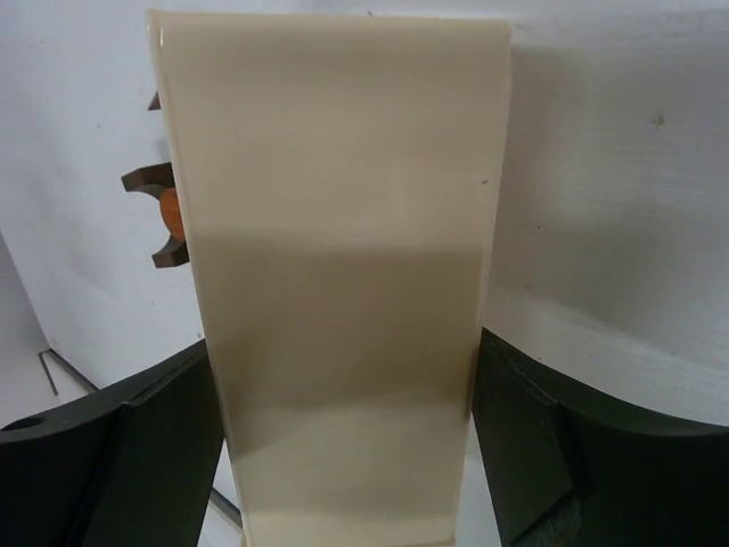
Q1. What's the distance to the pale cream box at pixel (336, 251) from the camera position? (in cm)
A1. Approx. 10.4 cm.

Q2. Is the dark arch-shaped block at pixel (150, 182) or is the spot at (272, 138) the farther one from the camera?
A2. The dark arch-shaped block at pixel (150, 182).

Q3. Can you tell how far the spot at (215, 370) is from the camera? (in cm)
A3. Approx. 12.0 cm.

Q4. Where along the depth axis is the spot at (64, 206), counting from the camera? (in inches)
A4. Approx. 17.3 in.

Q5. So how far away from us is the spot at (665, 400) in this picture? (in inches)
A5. Approx. 5.7 in.

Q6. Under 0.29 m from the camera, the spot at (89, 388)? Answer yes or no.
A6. No.

